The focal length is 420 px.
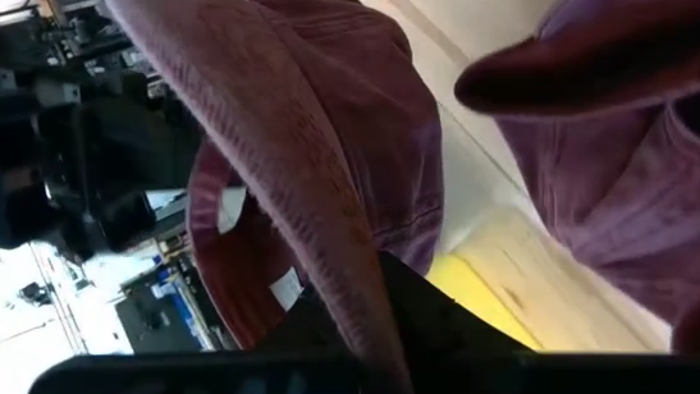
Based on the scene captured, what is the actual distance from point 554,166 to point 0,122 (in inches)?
10.10

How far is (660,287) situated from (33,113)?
0.971 ft

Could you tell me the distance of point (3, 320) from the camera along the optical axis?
293.5 centimetres

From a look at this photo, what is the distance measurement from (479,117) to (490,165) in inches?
1.36

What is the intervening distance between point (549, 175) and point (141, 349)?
11.437 ft

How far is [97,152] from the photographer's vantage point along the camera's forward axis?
18.7cm

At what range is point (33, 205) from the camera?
0.174m

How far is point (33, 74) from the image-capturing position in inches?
8.25

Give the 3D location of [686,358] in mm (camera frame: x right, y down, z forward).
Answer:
(30, 14, 38)

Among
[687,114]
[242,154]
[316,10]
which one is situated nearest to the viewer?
[242,154]

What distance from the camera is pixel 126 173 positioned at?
197 mm

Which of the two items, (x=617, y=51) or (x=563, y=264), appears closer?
(x=617, y=51)

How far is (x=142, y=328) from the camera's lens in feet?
10.206

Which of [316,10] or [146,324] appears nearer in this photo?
[316,10]

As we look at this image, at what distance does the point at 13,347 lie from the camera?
290.3 cm

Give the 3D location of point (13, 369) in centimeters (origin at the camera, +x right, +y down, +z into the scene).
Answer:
(-243.4, 124.6, 285.9)

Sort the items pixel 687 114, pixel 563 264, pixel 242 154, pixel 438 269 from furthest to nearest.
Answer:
1. pixel 438 269
2. pixel 563 264
3. pixel 687 114
4. pixel 242 154

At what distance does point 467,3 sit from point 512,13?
0.030 meters

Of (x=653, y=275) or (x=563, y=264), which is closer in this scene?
(x=653, y=275)

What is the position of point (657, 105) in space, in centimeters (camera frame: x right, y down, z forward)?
(13.3, -4.0, 18.3)

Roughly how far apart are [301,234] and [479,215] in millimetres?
269

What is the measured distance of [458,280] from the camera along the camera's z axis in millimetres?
370

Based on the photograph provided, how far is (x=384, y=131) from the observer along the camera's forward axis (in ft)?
0.430
